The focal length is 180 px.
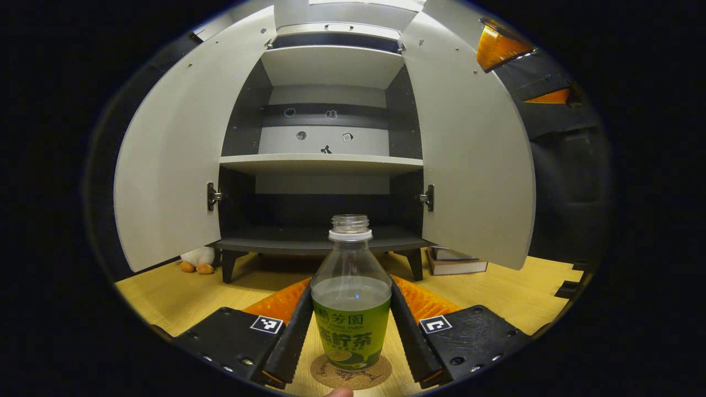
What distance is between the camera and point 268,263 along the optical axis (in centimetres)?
50.7

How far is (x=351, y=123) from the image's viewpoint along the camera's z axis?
620 mm

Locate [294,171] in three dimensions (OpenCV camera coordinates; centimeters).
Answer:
(-16.6, -9.7, 47.5)

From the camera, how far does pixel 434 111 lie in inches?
12.35

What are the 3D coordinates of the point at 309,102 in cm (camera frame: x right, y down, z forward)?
(-17.2, -45.0, 58.8)

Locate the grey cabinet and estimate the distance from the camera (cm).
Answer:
(322, 162), 36.4 cm

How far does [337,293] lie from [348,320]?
25 millimetres

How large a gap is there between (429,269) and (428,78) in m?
0.606

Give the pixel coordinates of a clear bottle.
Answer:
(351, 298)

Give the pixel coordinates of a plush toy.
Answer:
(196, 259)

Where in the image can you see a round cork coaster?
[351,377]

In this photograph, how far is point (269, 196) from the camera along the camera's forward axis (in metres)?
0.572

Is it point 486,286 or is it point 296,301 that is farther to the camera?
point 486,286

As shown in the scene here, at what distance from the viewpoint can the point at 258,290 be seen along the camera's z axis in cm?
34.3

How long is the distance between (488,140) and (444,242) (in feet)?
0.751

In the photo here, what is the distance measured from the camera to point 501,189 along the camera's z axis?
0.580 feet

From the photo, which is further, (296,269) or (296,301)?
(296,269)

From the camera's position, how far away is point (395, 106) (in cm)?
54.1

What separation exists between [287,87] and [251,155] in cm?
51.8

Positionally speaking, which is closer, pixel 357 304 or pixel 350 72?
pixel 357 304

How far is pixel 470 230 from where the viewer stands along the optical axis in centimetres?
23.9
